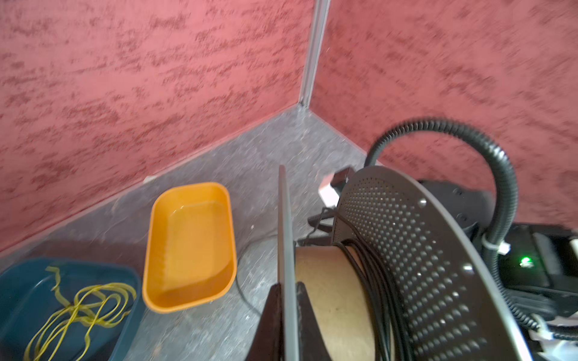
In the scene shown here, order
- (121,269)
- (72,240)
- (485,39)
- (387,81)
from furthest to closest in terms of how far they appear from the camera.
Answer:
(387,81), (72,240), (485,39), (121,269)

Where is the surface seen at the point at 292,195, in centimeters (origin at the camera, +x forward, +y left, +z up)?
(58.2, -1.6, -4.4)

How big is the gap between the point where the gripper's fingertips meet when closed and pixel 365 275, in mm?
54

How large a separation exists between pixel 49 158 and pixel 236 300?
45.5 centimetres

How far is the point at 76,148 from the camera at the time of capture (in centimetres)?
42.0

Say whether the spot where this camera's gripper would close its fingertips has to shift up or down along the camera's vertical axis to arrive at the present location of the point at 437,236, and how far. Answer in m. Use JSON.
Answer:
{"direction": "up", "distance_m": 0.028}

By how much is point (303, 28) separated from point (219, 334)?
79.4cm

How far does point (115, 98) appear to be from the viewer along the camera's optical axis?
0.412m

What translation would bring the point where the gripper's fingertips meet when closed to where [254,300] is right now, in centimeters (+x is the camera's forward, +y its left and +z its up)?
(33.2, 6.6, -18.8)

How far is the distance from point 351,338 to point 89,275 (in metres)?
0.535

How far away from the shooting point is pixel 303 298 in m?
0.081

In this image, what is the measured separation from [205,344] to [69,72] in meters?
0.506

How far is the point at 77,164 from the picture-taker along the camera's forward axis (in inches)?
17.27

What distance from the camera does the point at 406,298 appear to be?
0.333 feet

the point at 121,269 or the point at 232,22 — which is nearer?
the point at 121,269

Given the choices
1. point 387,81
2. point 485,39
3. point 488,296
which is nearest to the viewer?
point 488,296

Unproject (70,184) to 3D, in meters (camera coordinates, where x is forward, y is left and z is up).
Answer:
(0.454, 0.483, -0.011)

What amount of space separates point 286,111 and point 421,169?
1.666 ft

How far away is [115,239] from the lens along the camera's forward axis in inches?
18.29

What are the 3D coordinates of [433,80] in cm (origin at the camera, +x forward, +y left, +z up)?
(52.1, -37.7, 23.7)

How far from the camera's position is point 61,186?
44.5 cm

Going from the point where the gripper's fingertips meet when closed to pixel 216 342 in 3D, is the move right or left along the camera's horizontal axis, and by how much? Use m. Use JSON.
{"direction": "left", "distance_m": 0.130}

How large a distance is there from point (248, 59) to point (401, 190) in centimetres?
58.9

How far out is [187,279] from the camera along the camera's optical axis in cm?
43.3

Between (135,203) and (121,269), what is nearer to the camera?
(121,269)

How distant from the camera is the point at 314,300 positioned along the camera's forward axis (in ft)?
0.356
